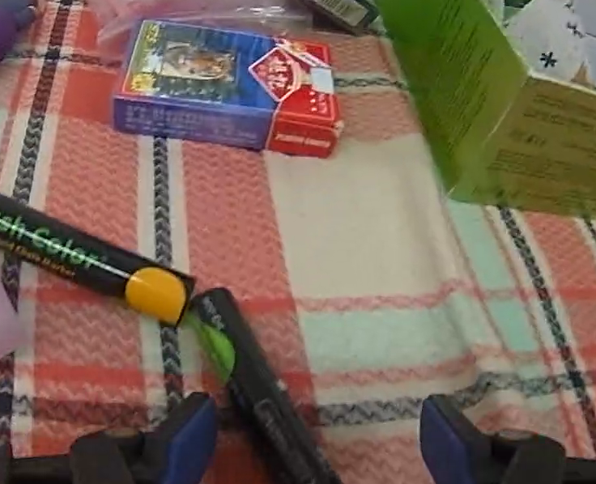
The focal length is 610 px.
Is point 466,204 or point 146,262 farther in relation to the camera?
point 466,204

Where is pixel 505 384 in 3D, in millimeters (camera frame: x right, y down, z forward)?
(67, 46, 184)

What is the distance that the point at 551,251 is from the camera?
9.17 inches

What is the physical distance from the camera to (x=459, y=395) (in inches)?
7.02

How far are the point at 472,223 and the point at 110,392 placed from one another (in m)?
0.149

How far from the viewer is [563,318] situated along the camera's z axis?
0.686 ft

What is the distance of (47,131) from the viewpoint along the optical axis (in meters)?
0.206

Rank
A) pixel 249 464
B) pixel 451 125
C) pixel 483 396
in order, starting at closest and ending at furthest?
1. pixel 249 464
2. pixel 483 396
3. pixel 451 125

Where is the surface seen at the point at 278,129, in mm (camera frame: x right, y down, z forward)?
(-7, -42, 222)

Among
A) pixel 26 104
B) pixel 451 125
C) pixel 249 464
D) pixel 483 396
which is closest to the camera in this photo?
pixel 249 464

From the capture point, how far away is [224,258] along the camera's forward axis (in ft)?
0.623

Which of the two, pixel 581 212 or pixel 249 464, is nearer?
pixel 249 464

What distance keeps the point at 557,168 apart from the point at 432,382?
0.108m

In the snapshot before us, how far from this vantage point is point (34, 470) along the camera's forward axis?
85 millimetres

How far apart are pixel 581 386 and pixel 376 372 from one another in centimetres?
7.8

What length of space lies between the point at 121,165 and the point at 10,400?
0.094 metres

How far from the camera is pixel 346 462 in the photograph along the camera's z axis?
6.15 inches

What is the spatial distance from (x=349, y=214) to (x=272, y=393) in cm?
8.7

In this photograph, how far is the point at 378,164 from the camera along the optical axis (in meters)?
0.238

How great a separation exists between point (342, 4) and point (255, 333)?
181 millimetres

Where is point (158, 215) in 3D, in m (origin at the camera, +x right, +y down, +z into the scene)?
(-0.046, -0.009, 0.195)

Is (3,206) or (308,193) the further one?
(308,193)

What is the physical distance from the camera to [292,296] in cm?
18.8
